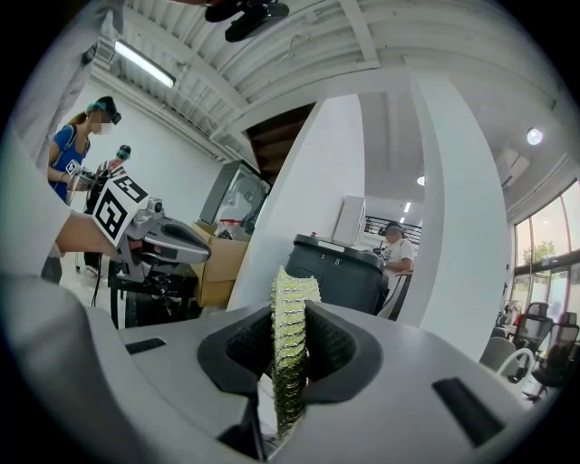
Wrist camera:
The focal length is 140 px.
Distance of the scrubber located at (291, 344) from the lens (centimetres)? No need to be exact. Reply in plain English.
The scrubber located at (291, 344) is at a depth of 8 centimetres.
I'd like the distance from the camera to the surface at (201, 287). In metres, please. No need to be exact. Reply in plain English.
The camera is separated from the surface at (201, 287) by 0.71 metres.
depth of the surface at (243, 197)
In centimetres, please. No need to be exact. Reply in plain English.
The camera sees the surface at (243, 197) at a depth of 169 centimetres.
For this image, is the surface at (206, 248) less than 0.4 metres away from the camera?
yep
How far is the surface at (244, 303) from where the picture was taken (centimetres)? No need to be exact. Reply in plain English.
From the viewpoint of this photo, the surface at (244, 303) is 85 centimetres away.
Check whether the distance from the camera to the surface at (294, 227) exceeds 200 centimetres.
nope
